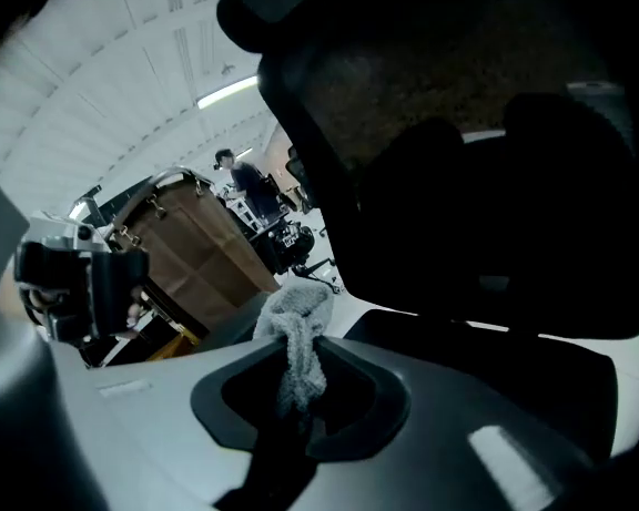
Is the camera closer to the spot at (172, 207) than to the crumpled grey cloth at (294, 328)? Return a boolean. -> False
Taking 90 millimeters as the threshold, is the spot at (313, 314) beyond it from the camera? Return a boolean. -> True
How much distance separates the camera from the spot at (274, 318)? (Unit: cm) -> Approx. 10.1 centimeters.
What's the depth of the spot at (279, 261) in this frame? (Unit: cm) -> Approx. 112.7 centimeters.
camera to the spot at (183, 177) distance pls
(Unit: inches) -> Approx. 15.5 inches.
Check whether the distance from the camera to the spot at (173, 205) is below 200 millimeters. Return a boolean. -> False
